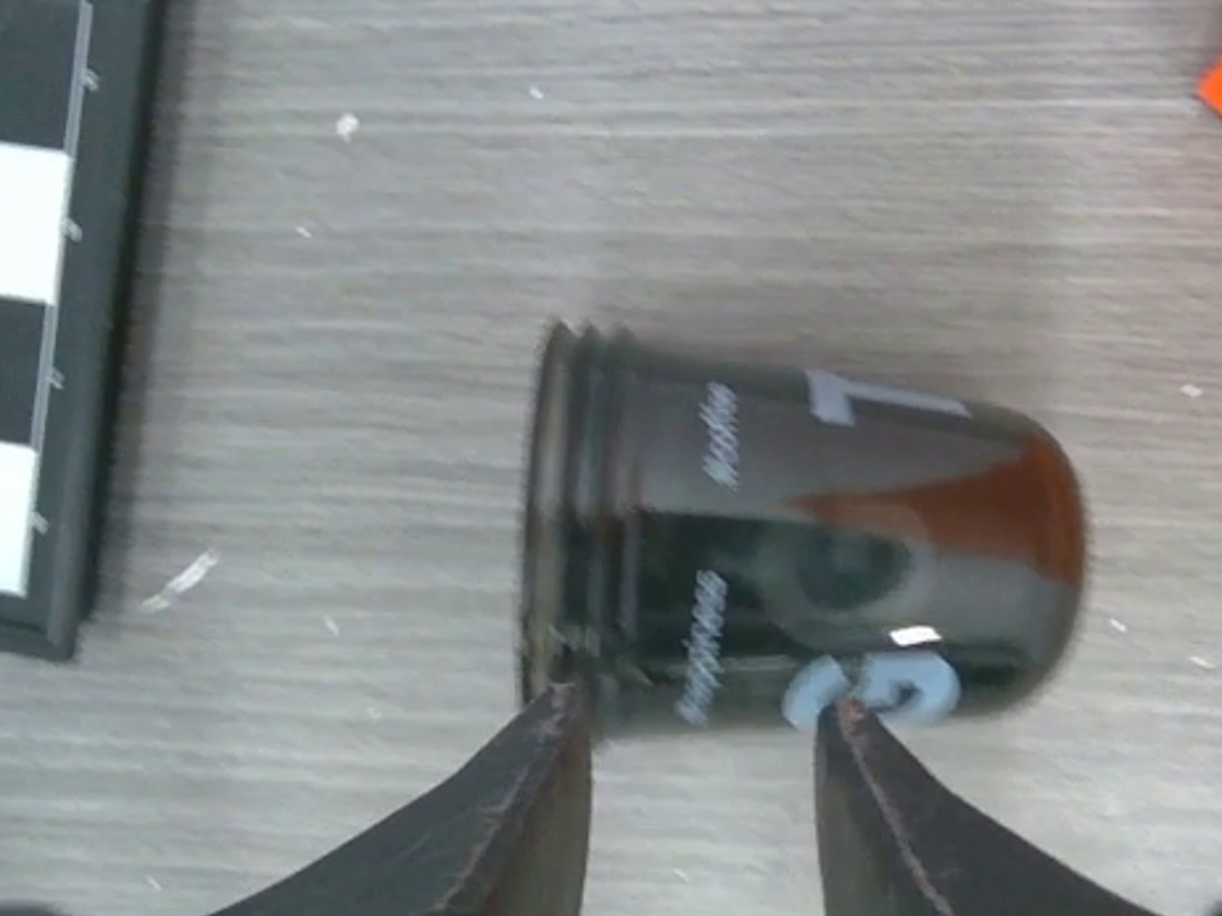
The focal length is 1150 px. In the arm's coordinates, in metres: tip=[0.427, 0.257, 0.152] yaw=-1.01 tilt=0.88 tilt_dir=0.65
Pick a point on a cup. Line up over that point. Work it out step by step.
Cup: pixel (808, 568)
Going straight down, the gripper lands at: (739, 687)
Error right in the image ≈ 0.012 m
Error up in the image ≈ 0.022 m
Image right, in the arm's axes = (cos(yaw), sin(yaw)) = (cos(-1.01), sin(-1.01)) = (0.532, -0.847)
Image up, in the arm's axes = (-sin(yaw), cos(yaw)) = (0.847, 0.532)
Move = error right × image right + error up × image up = 0.012 × (0.532, -0.847) + 0.022 × (0.847, 0.532) = (0.025, 0.002) m
Goal = tip + move = (0.427, 0.257) + (0.025, 0.002) = (0.452, 0.259) m
Length of the move = √(0.025² + 0.002²) = 0.025 m
Already lined up (within 0.02 m)? 0.025 ≥ 0.02, so no
